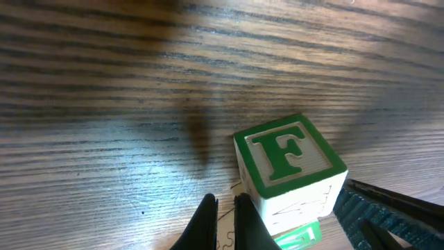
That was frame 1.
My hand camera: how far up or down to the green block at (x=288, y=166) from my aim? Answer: 2.7 centimeters up
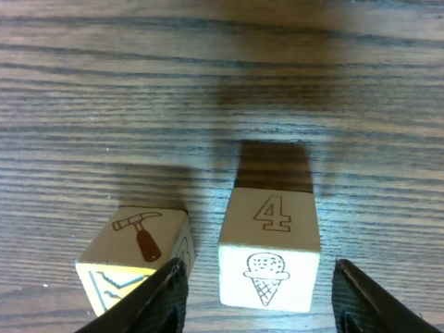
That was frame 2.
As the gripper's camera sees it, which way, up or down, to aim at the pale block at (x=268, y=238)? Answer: up
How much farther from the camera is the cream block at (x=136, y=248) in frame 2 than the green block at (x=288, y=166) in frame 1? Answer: 2.8 centimeters
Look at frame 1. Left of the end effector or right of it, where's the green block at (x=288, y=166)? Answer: right
